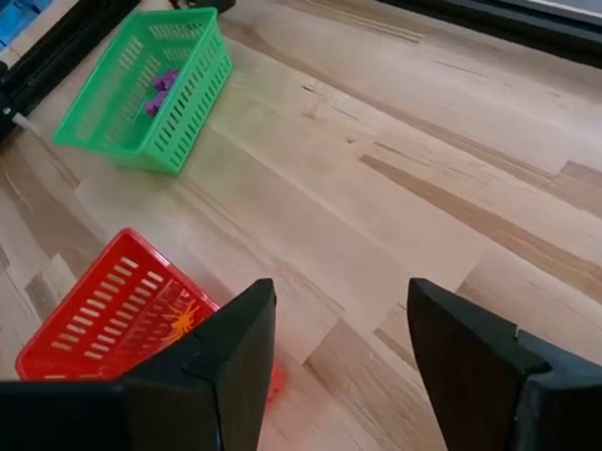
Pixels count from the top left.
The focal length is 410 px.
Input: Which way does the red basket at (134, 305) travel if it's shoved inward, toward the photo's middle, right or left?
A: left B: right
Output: B
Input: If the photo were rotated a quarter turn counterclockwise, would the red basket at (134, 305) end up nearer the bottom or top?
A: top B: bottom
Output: B
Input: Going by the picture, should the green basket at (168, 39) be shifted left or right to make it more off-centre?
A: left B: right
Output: A
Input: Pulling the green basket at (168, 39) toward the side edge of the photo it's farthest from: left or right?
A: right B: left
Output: A
